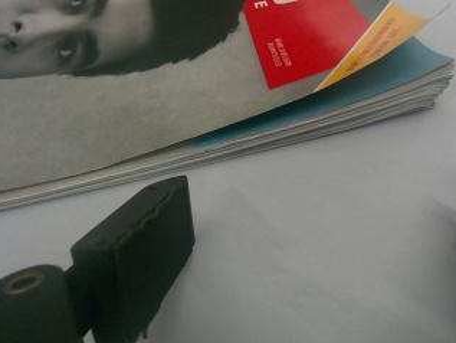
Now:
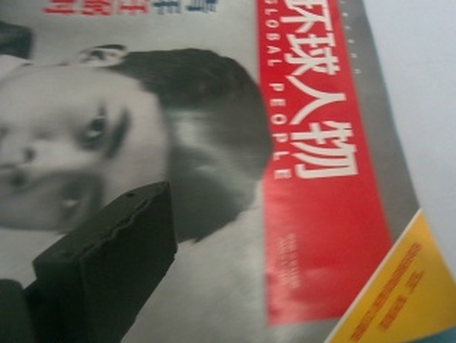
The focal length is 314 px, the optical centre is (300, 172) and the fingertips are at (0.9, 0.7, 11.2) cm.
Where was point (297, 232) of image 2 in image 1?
[281, 37]
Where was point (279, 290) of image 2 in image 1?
[274, 69]
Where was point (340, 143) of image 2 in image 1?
out of view
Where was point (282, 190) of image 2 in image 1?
[263, 14]
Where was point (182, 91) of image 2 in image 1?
out of view
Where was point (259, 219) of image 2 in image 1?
[246, 35]
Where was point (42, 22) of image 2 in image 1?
out of view
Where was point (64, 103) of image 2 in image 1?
out of view
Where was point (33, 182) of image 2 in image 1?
[27, 43]
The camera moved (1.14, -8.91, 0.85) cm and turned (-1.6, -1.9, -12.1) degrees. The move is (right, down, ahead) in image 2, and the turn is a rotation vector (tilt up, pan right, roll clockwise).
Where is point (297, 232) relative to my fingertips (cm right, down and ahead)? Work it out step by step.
Match in image 1: (281, 37)
Lens distortion: small
With the camera's turn undone = (281, 37) rotated by (1.6, 1.9, 12.1) degrees = (321, 27)
Parallax in y = 27 - 232 = -205 px
Pixels from centre = 27 - 172 = -145 px
Depth = (focal length × move down - pixels from centre × move ahead) / parallax = (314 × (-8.91) - (-145) × 0.85) / (-205) = (-2797.74 - (-123.25)) / (-205) = -2674.49 / (-205) = 13.0 cm
Right of the camera = (x - centre x) × depth / focal length = (297 - 300) × 13.0 / 314 = -0.1 cm
Down from the camera = (y - centre y) × depth / focal length = (232 - 172) × 13.0 / 314 = 2.5 cm
From the fingertips = (right, down, depth) - fingertips = (-0.1, 2.5, 13.0) - (0.9, 0.7, 11.2) = (-1.0, 1.8, 1.8) cm
If I closed now, would that point be between the fingertips? no
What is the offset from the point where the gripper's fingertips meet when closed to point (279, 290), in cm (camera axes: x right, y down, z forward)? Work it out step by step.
Match in image 1: (274, 69)
Lens distortion: small
With the camera's turn undone = (274, 69) rotated by (1.6, 1.9, 12.1) degrees = (307, 57)
Parallax in y = 57 - 290 = -233 px
Pixels from centre = 57 - 172 = -115 px
Depth = (focal length × move down - pixels from centre × move ahead) / parallax = (314 × (-8.91) - (-115) × 0.85) / (-233) = (-2797.74 - (-97.75)) / (-233) = -2699.99 / (-233) = 11.6 cm
Right of the camera = (x - centre x) × depth / focal length = (279 - 300) × 11.6 / 314 = -0.8 cm
Down from the camera = (y - centre y) × depth / focal length = (290 - 172) × 11.6 / 314 = 4.4 cm
From the fingertips = (right, down, depth) - fingertips = (-0.8, 4.4, 11.6) - (0.9, 0.7, 11.2) = (-1.7, 3.7, 0.4) cm
If I closed now, would that point be between the fingertips? no
